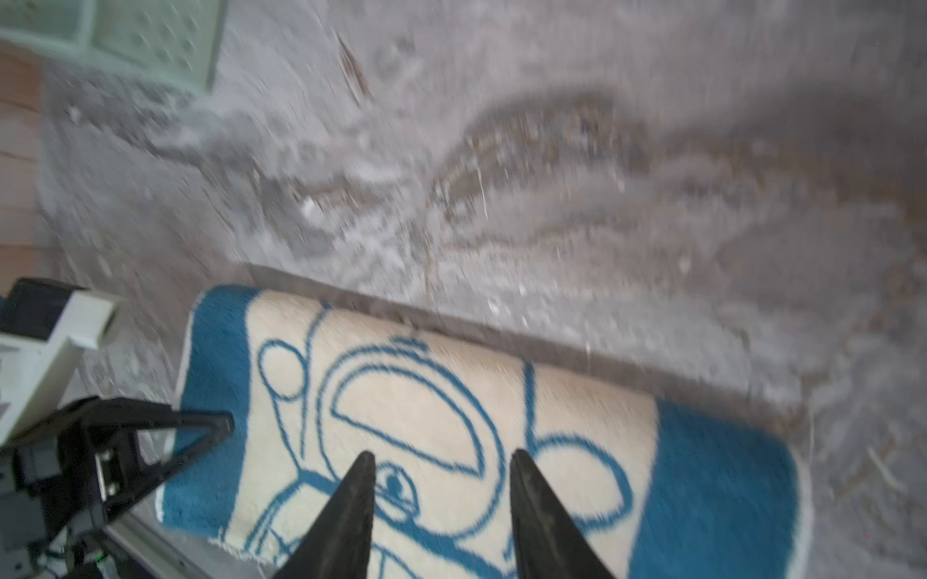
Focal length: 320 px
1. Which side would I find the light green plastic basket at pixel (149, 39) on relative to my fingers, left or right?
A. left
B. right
A. left
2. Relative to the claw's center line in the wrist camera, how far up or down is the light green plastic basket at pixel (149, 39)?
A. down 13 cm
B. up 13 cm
B. up 13 cm
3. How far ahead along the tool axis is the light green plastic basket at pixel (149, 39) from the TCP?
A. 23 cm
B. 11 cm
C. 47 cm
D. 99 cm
A. 23 cm
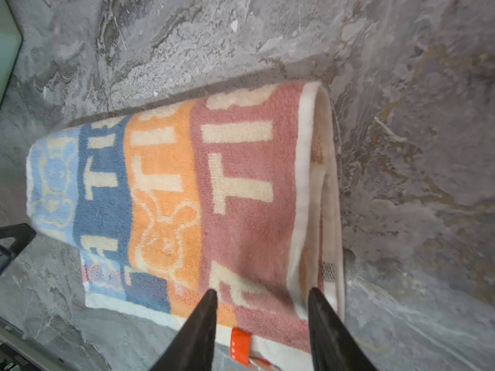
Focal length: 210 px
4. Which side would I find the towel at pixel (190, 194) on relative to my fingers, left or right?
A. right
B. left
B. left
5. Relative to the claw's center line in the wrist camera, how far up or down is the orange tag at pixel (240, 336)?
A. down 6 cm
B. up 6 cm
A. down 6 cm
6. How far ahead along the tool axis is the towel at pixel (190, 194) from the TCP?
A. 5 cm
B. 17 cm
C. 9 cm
A. 5 cm
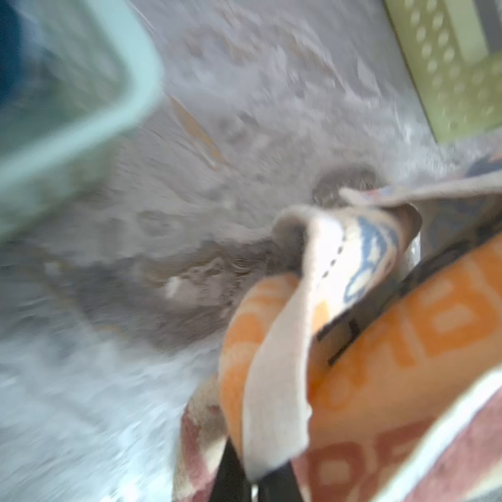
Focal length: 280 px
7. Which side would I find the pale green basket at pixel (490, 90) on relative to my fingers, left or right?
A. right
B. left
A. right
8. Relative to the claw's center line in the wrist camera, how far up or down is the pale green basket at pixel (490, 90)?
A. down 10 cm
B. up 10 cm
B. up 10 cm
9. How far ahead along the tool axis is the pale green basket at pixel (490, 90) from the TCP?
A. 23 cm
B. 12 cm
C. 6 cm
A. 23 cm
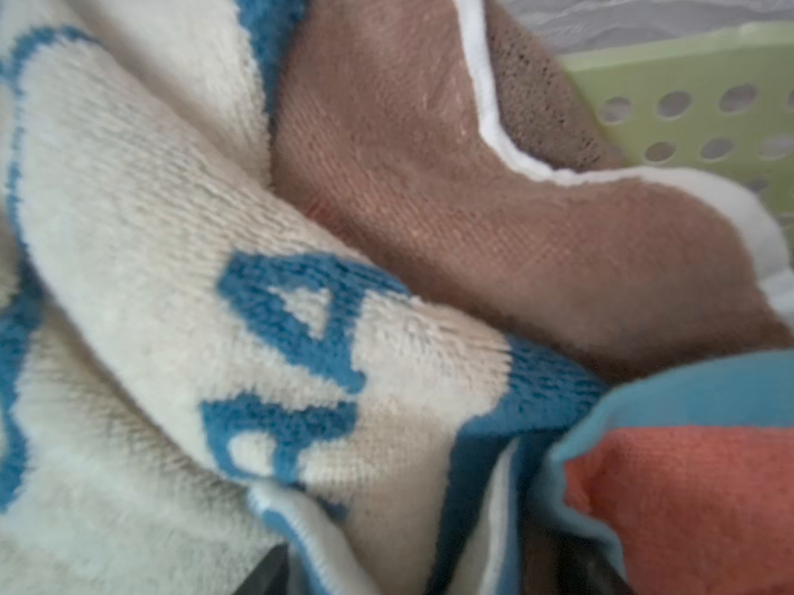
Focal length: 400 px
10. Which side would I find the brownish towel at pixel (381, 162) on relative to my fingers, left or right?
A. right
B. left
B. left
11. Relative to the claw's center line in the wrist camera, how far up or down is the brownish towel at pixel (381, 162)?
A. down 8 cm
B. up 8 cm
B. up 8 cm
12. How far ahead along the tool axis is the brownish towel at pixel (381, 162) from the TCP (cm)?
4 cm
